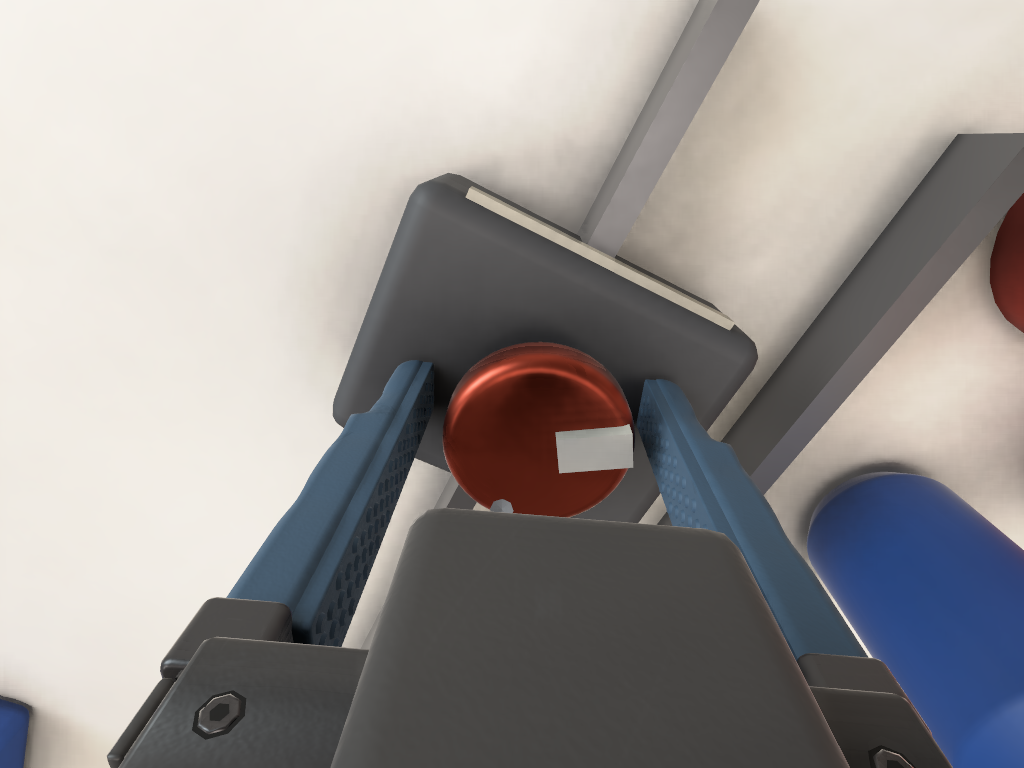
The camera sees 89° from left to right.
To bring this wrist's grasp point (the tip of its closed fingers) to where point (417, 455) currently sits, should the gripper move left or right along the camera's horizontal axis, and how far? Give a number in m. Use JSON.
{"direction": "left", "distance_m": 0.041}

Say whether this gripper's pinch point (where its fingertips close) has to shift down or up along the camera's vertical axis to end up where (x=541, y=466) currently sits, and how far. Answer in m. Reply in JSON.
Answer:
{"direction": "down", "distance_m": 0.019}

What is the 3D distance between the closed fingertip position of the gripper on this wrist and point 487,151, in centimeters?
8.9

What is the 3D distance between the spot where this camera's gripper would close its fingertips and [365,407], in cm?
5.7

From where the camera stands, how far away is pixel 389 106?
0.180 m

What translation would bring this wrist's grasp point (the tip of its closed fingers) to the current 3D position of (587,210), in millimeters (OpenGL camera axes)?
(20, 67, -24)

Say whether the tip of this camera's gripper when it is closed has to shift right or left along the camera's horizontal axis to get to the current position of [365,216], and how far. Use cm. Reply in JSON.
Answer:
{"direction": "left", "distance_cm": 6.3}

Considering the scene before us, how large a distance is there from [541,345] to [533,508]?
0.151 ft

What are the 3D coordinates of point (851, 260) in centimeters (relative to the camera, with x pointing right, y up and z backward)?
(12.8, 4.6, -19.7)

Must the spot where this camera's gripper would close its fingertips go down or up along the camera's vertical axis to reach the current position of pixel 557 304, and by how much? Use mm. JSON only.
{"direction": "up", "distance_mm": 27}

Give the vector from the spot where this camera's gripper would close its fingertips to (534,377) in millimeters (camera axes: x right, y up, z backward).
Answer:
(-2, 5, 39)

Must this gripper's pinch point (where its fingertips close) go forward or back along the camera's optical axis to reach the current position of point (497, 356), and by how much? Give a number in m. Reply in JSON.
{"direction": "back", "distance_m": 0.033}

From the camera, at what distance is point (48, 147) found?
0.620ft

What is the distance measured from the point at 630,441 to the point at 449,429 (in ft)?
0.153

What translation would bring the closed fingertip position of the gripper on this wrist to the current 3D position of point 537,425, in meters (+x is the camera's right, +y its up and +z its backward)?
(-0.001, -0.008, 0.033)

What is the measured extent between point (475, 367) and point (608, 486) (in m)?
0.048

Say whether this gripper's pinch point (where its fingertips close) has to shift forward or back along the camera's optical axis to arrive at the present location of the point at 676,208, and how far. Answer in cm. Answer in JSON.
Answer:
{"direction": "forward", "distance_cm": 2.2}

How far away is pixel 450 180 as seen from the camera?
0.520 feet

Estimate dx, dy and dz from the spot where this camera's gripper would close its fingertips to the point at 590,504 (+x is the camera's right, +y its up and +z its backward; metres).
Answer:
(0.014, -0.030, 0.023)

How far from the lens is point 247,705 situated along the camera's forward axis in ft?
0.174
